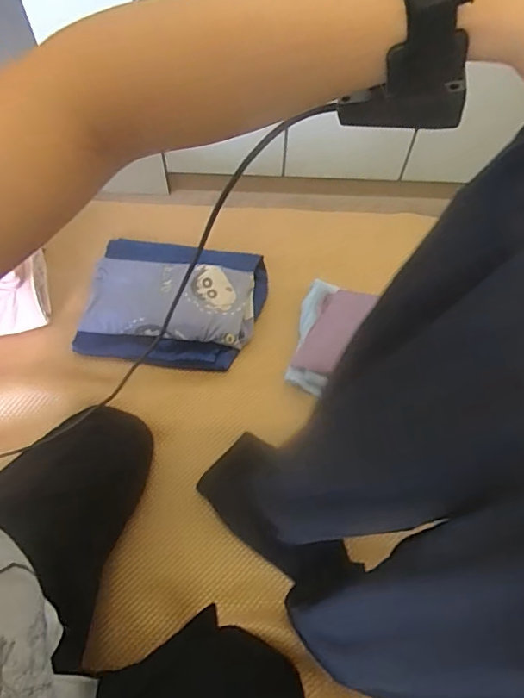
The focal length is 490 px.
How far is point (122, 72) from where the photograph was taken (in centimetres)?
23.3

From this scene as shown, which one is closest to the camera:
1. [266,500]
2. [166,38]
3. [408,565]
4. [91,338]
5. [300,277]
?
[166,38]

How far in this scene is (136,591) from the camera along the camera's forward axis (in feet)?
2.220

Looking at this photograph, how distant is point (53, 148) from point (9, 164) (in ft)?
0.072

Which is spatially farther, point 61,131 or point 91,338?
point 91,338

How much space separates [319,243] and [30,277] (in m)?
0.583

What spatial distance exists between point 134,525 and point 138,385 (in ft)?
0.802

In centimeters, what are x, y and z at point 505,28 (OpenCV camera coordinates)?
(10.7, -14.2, 21.4)

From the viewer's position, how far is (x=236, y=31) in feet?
0.709

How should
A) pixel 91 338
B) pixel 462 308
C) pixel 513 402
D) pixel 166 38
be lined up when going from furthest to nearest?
pixel 91 338
pixel 462 308
pixel 513 402
pixel 166 38

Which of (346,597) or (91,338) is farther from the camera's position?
(91,338)

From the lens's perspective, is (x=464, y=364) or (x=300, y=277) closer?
(x=464, y=364)

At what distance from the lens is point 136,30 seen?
22.8cm

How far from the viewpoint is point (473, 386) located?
35.9 centimetres

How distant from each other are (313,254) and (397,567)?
72.2cm

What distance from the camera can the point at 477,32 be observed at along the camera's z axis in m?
0.215

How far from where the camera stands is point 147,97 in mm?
240

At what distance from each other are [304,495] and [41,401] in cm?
49.9

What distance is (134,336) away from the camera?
2.842 ft

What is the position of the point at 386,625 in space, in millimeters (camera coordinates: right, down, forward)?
(120, 265, 466)

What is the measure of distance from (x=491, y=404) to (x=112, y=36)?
1.065 feet

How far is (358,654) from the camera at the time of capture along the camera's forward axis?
1.669 ft

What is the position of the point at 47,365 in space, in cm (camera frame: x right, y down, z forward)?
(-37.0, 2.9, 83.9)
